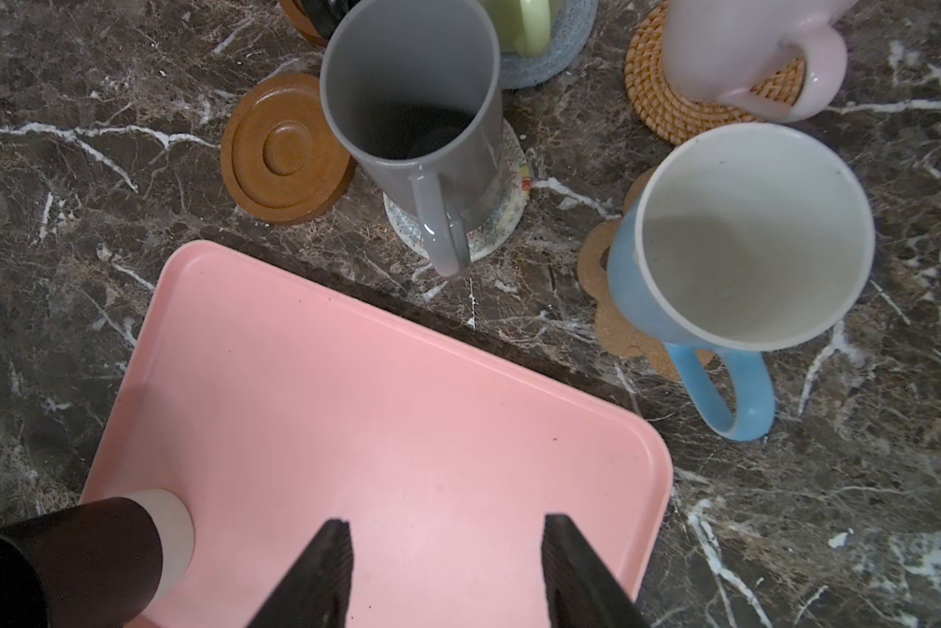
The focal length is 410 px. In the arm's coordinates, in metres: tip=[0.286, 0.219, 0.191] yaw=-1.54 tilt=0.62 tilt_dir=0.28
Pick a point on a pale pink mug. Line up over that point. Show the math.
Pale pink mug: pixel (756, 5)
Where the gripper would land: (496, 428)
Error right in the image ≈ 0.121 m
Error up in the image ≈ 0.183 m
Image right, in the arm's axes = (cos(yaw), sin(yaw)) = (cos(-1.54), sin(-1.54)) = (0.031, -1.000)
Image up, in the arm's axes = (-sin(yaw), cos(yaw)) = (1.000, 0.031)
Move = error right * image right + error up * image up = 0.121 * (0.031, -1.000) + 0.183 * (1.000, 0.031) = (0.187, -0.115) m
Goal = tip + move = (0.286, 0.219) + (0.187, -0.115) = (0.473, 0.104) m
Length of the move = sqrt(0.187^2 + (-0.115)^2) = 0.220 m
Lined up before moving (within 0.02 m)? 0.220 >= 0.02, so no
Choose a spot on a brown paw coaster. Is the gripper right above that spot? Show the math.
Brown paw coaster: pixel (623, 339)
Where the gripper would land: (496, 428)
Error right in the image ≈ 0.081 m
Error up in the image ≈ 0.055 m
Image right, in the arm's axes = (cos(yaw), sin(yaw)) = (cos(-1.54), sin(-1.54)) = (0.031, -1.000)
Image up, in the arm's axes = (-sin(yaw), cos(yaw)) = (1.000, 0.031)
Move = error right * image right + error up * image up = 0.081 * (0.031, -1.000) + 0.055 * (1.000, 0.031) = (0.058, -0.079) m
Goal = tip + move = (0.286, 0.219) + (0.058, -0.079) = (0.344, 0.140) m
Length of the move = sqrt(0.058^2 + (-0.079)^2) = 0.098 m
Lined up (within 0.02 m)? 0.098 >= 0.02, so no
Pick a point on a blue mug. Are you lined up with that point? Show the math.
Blue mug: pixel (788, 261)
Where the gripper would land: (496, 428)
Error right in the image ≈ 0.135 m
Error up in the image ≈ 0.082 m
Image right, in the arm's axes = (cos(yaw), sin(yaw)) = (cos(-1.54), sin(-1.54)) = (0.031, -1.000)
Image up, in the arm's axes = (-sin(yaw), cos(yaw)) = (1.000, 0.031)
Move = error right * image right + error up * image up = 0.135 * (0.031, -1.000) + 0.082 * (1.000, 0.031) = (0.086, -0.132) m
Goal = tip + move = (0.286, 0.219) + (0.086, -0.132) = (0.372, 0.087) m
Length of the move = sqrt(0.086^2 + (-0.132)^2) = 0.158 m
Lined up (within 0.02 m)? 0.158 >= 0.02, so no
